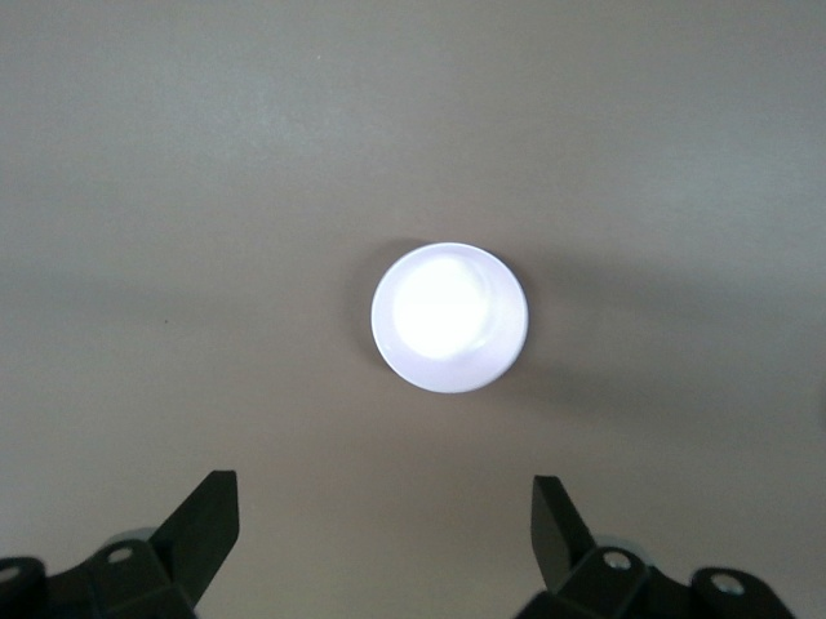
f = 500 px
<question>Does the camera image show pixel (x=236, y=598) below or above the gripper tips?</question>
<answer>below</answer>
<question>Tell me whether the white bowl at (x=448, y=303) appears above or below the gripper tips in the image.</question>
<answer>above</answer>
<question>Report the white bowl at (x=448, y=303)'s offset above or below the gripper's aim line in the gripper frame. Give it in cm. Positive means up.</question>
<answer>4.9</answer>
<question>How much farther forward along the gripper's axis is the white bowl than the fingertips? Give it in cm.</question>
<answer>26.7</answer>
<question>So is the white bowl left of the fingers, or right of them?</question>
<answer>right</answer>
